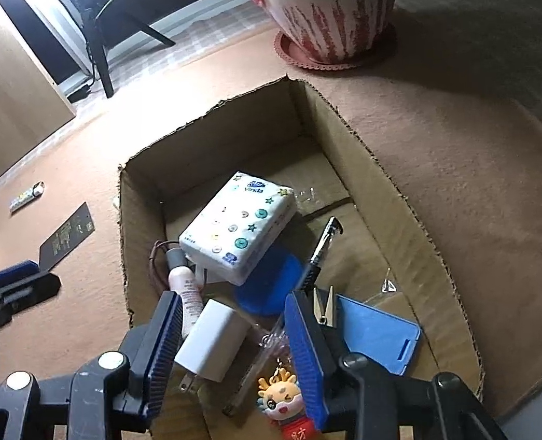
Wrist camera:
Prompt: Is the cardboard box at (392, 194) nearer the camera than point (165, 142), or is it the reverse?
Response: cardboard box at (392, 194)

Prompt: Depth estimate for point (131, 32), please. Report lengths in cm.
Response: 51.4

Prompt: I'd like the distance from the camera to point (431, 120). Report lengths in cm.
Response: 26.2

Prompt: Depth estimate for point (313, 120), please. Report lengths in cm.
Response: 25.3

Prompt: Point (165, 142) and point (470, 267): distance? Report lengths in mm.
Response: 255

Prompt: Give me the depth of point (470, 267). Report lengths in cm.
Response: 19.6

